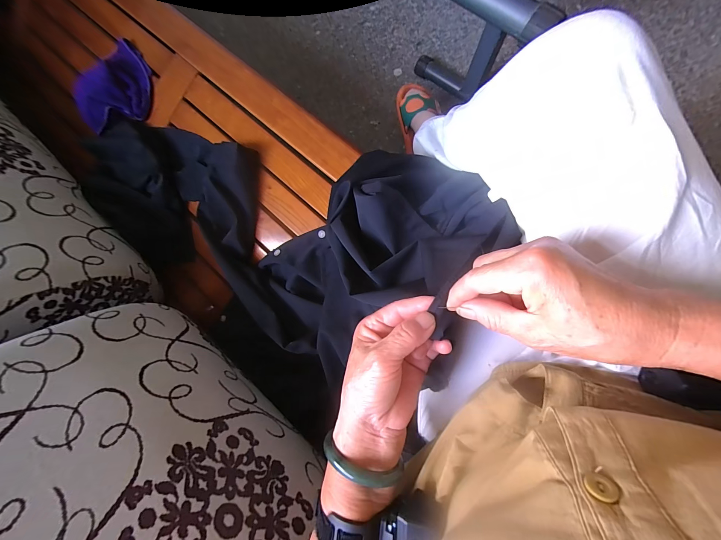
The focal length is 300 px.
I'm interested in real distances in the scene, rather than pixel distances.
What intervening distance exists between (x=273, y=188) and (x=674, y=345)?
0.492 metres

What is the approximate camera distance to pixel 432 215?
1.270 feet

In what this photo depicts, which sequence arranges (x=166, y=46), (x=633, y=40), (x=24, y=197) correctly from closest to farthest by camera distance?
1. (x=633, y=40)
2. (x=24, y=197)
3. (x=166, y=46)

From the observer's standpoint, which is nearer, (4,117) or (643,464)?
(643,464)

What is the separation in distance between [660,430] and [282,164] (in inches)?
20.13

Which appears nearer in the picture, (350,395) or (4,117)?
(350,395)

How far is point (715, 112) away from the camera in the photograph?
653mm

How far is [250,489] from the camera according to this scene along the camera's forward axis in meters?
0.319

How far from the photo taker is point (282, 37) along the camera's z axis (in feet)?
3.055

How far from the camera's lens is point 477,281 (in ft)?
0.674

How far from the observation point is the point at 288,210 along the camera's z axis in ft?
1.625

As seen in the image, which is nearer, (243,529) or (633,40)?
(633,40)

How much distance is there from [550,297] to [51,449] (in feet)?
1.415

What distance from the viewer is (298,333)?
0.447 m

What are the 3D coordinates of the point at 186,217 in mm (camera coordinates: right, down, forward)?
(-323, -97, 563)

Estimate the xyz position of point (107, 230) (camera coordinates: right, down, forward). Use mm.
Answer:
(-424, -66, 509)

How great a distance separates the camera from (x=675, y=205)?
0.201 m

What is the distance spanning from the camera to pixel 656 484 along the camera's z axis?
0.431ft

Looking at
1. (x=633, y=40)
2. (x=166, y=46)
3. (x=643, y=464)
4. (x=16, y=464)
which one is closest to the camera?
(x=643, y=464)

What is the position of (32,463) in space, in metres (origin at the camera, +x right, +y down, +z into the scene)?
(-0.289, 0.171, 0.268)

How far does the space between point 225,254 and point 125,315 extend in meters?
0.152

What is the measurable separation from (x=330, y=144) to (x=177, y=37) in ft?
1.288

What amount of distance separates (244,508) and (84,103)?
0.735 m
